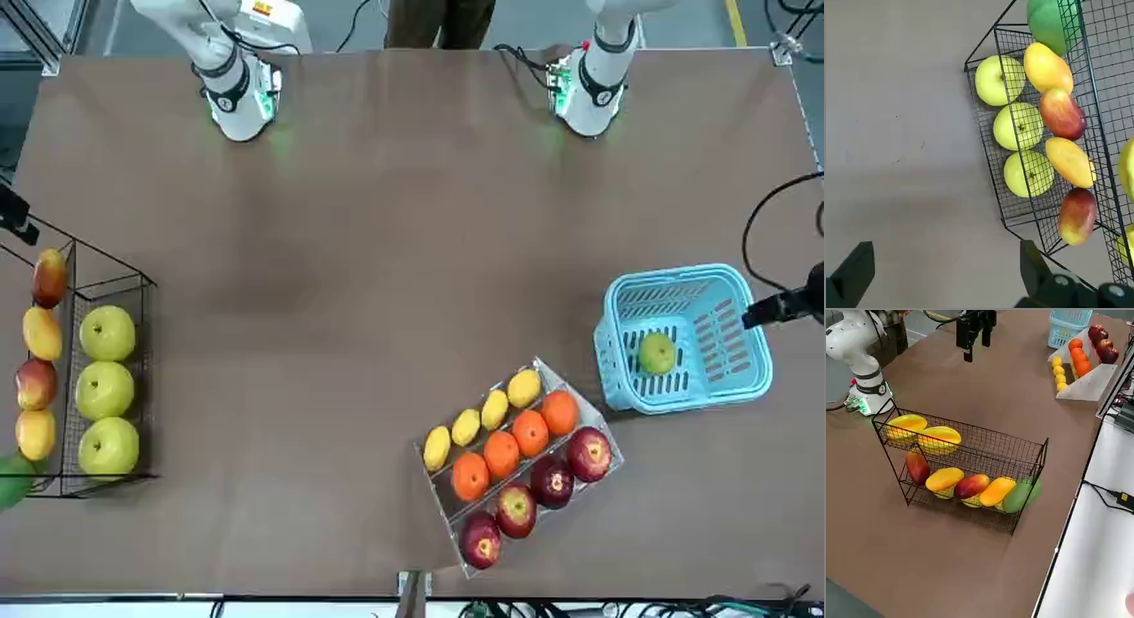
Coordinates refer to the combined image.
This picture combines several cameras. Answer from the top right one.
### How far from the camera would you say the fruit shelf at (x=1003, y=221) is?
643 mm

### distance camera the surface at (x=970, y=219)
644 mm

### Please determine how far apart the fruit shelf at (x=1003, y=221) and the surface at (x=970, y=219) are.
88 mm

### Distance between the surface at (x=835, y=15) and the surface at (x=1027, y=233) please
730 mm

### What's the length of the vector from the surface at (x=947, y=238) to the surface at (x=842, y=249)?
275 mm

### What is the distance between the camera and the surface at (x=842, y=249)?
619 mm

### Would you say the surface at (x=1027, y=233) lies more than 1100 mm from where the camera is?
No

### dist the surface at (x=888, y=170) to the surface at (x=829, y=170)?
150 mm

